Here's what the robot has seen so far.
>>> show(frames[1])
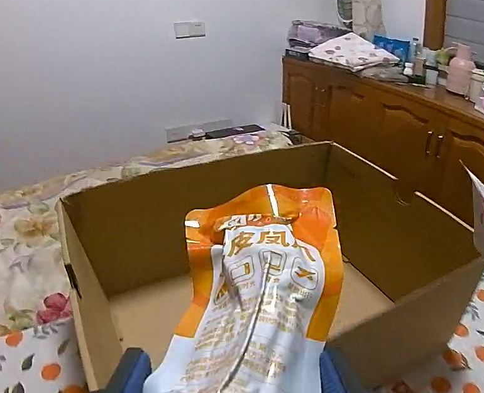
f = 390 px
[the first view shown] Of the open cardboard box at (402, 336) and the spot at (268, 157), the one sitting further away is the spot at (268, 157).
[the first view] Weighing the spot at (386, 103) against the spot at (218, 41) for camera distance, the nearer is the spot at (386, 103).
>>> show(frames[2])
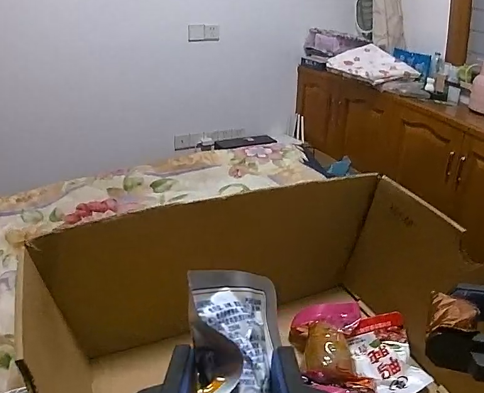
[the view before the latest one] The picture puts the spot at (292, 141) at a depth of 5.2 feet.
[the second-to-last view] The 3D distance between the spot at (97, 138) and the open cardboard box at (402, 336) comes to 6.6 feet.
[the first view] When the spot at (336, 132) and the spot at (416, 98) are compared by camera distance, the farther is the spot at (336, 132).
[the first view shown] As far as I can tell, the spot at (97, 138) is 6.5 feet from the camera.
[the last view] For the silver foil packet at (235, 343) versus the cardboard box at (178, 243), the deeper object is the cardboard box.
